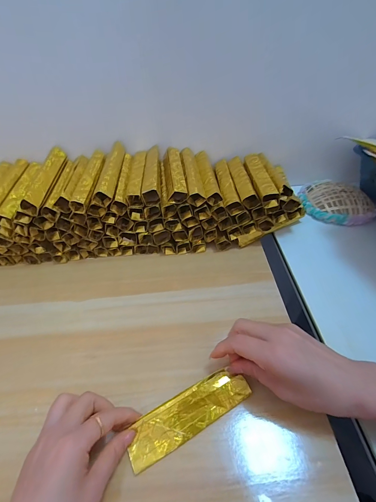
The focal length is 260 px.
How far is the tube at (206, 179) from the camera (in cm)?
41.5
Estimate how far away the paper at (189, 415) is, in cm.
25.6
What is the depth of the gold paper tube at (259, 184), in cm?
41.4
